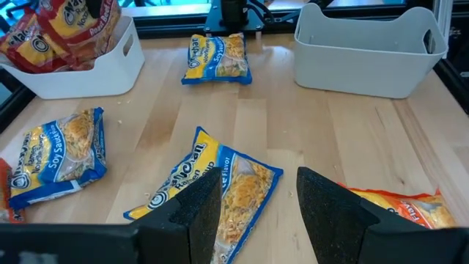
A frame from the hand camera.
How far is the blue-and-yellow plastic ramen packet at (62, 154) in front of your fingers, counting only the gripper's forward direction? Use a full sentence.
Along the tool axis, the blue-and-yellow plastic ramen packet at (62, 154) sits beyond the tool tip by 18.8 centimeters.
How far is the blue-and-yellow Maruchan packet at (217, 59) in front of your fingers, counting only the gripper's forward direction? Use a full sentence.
Along the tool axis, the blue-and-yellow Maruchan packet at (217, 59) sits beyond the tool tip by 33.4 centimeters.
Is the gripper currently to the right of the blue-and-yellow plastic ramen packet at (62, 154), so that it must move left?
yep
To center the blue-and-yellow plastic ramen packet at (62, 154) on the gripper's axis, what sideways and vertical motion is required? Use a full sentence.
The gripper should go 24.3 centimeters to the left and 7.6 centimeters down.
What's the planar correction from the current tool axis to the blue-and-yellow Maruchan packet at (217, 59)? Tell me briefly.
It's 4.5 centimeters to the left and 3.7 centimeters up.
